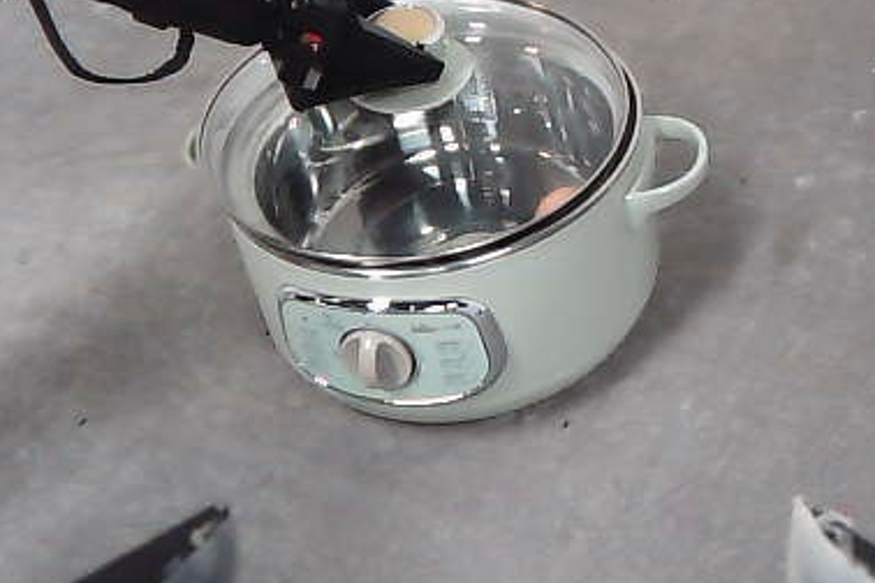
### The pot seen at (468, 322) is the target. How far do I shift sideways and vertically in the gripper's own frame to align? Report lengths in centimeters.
left 3.1 centimeters, down 11.1 centimeters

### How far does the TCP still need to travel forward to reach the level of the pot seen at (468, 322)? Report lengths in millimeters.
371 millimeters

